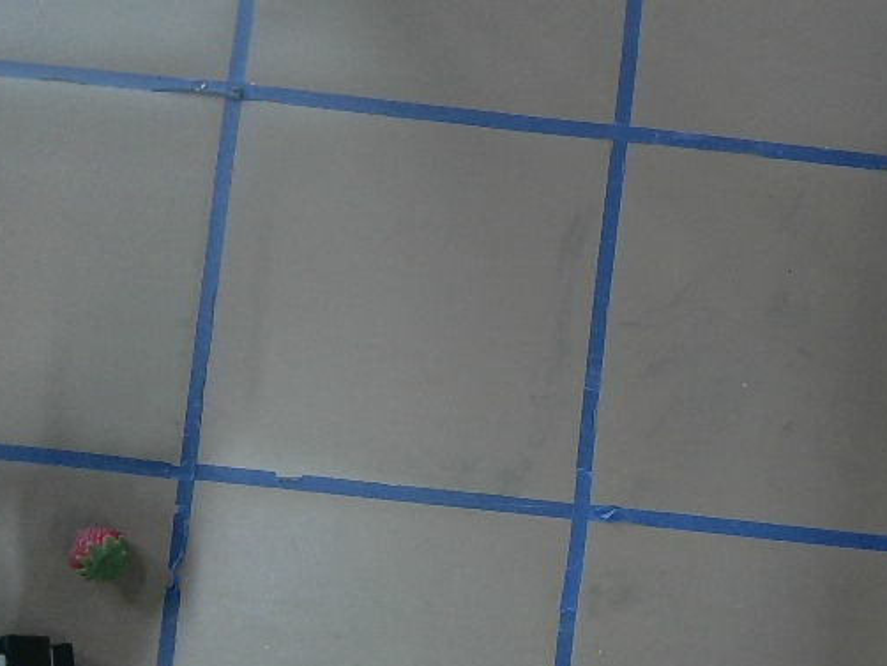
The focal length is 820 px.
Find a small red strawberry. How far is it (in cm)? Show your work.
Position in the image: (101, 552)
Opposite edges: (97, 577), (102, 527)
Apparent span = √((102 - 97)² + (577 - 527)²) = 50 px
Actual span ≈ 3.0 cm
Distance = focal length × actual span / apparent span = 820 × 3.0 / 50 = 49.2 cm
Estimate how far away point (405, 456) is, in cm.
50.5
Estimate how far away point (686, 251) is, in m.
0.508
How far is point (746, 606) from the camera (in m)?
0.509
